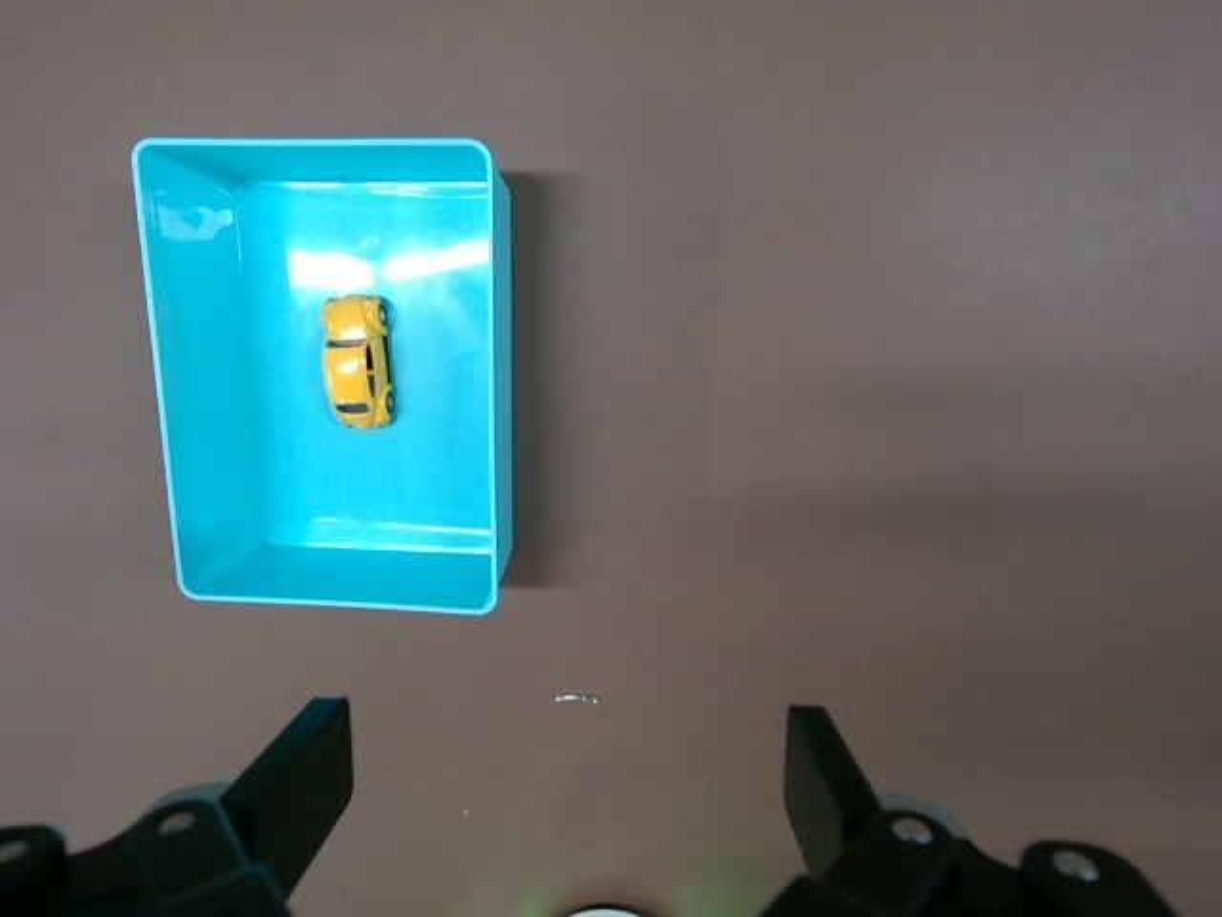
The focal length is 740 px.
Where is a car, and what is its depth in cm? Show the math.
Position in the image: (354, 319)
Edge pixels: (351, 294), (362, 428)
Apparent size = √((362 - 351)² + (428 - 294)²) = 134 px
True size ≈ 10.4 cm
Depth = focal length × true size / apparent size = 740 × 10.4 / 134 = 57.4 cm
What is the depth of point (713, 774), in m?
0.660
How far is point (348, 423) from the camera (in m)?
0.595
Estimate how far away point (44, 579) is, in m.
0.663
